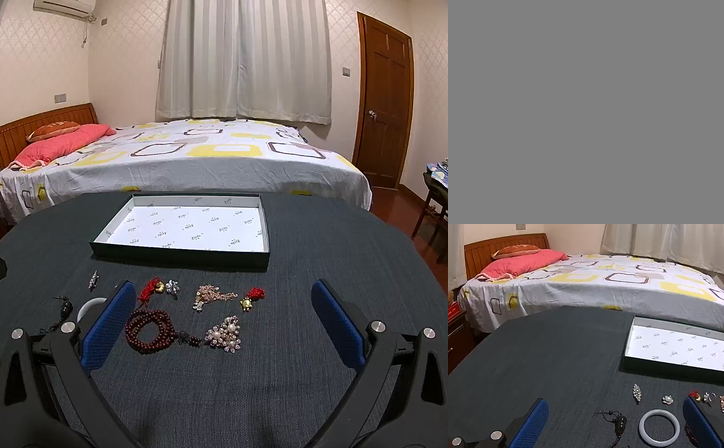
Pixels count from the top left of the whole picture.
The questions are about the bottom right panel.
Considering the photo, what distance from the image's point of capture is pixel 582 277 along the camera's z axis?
0.854 metres

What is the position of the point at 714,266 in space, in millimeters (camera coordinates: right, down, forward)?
(1450, -883, 1402)

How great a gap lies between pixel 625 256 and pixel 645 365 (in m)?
1.804

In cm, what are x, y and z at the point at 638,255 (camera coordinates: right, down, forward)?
(58.0, -98.2, 177.4)

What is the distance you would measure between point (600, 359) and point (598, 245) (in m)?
1.961

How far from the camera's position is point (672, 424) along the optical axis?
0.727 feet

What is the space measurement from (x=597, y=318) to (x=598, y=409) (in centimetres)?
37.0

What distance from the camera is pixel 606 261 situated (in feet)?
4.653

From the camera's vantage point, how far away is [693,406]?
8.1cm

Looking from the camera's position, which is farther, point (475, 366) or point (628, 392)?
point (475, 366)

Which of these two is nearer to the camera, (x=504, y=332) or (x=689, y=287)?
(x=504, y=332)

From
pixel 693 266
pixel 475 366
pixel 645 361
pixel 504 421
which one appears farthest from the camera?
pixel 693 266

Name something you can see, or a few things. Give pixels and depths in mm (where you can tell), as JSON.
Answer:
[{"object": "crystal brooch", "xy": [638, 393], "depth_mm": 282}, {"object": "empty white-lined tray", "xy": [684, 370], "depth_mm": 296}, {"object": "pearl flower", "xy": [667, 399], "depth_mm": 263}, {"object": "dark cloth table", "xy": [559, 361], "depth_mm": 390}, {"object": "pale bangle", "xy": [658, 428]}]

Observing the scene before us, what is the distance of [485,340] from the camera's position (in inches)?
19.86

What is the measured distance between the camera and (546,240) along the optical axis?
81.50 inches

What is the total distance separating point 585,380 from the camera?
0.332 meters

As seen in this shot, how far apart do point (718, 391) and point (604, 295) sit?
0.567 meters

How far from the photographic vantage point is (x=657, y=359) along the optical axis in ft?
1.196
